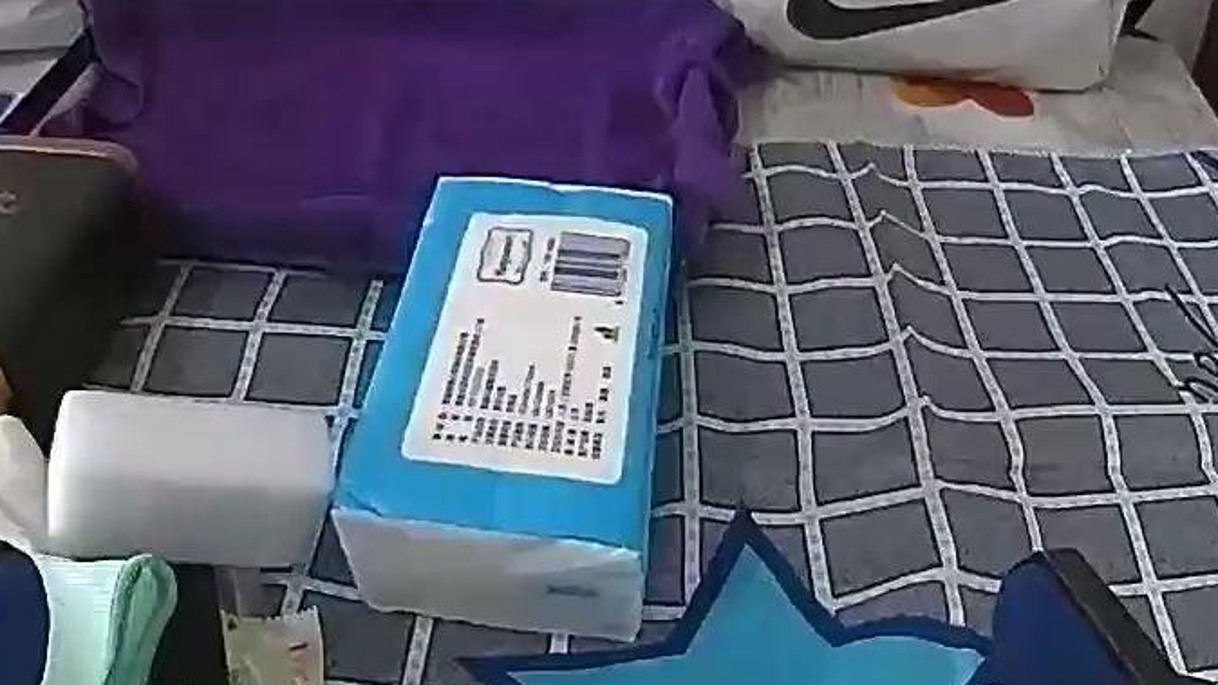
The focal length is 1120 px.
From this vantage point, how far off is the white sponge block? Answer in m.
0.299 m.

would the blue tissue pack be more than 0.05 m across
Yes.

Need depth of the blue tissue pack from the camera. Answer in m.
0.315 m.

